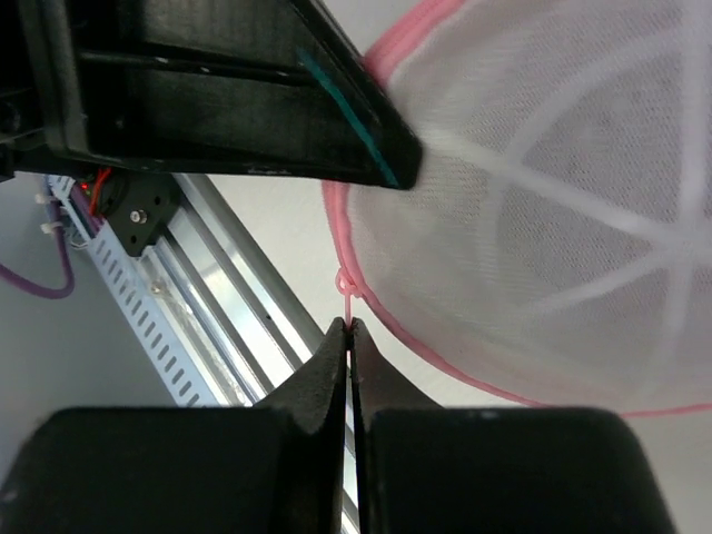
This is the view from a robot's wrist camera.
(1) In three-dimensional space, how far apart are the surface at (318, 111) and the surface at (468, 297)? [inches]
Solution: about 3.1 in
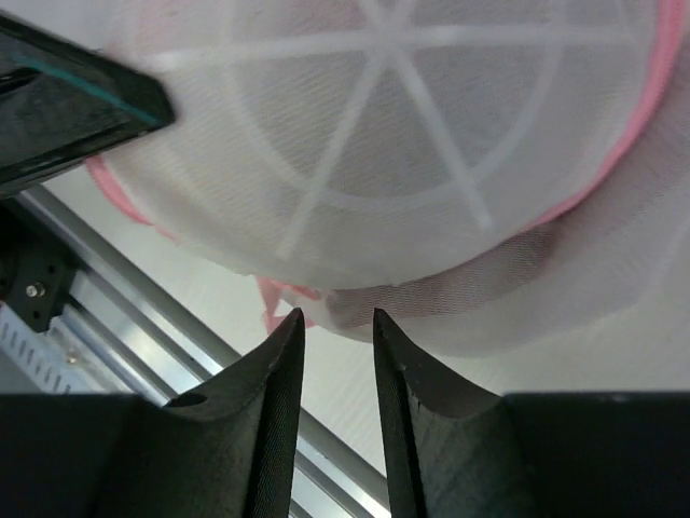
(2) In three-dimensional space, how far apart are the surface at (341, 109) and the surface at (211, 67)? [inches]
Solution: about 1.4 in
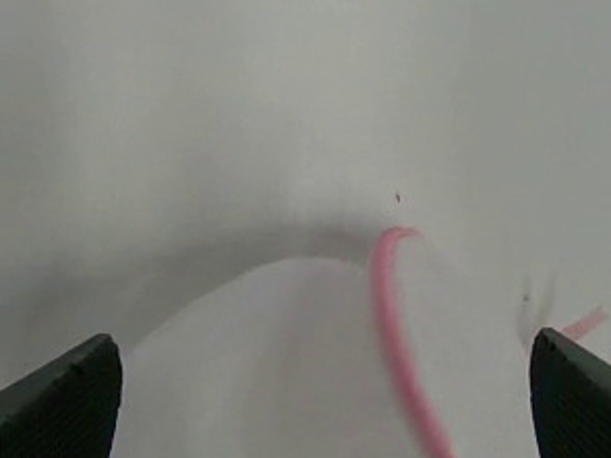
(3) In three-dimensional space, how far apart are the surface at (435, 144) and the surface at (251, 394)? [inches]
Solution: about 4.8 in
